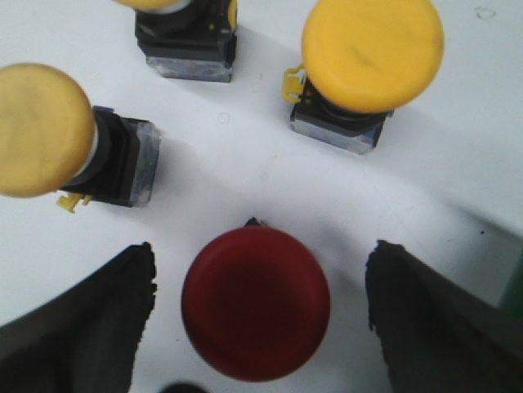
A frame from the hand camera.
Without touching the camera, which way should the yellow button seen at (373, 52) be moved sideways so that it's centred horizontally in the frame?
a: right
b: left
b
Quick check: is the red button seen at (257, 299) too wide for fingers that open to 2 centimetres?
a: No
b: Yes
b
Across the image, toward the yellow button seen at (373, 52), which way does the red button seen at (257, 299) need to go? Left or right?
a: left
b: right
b
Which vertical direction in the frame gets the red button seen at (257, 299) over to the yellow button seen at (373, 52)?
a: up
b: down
a
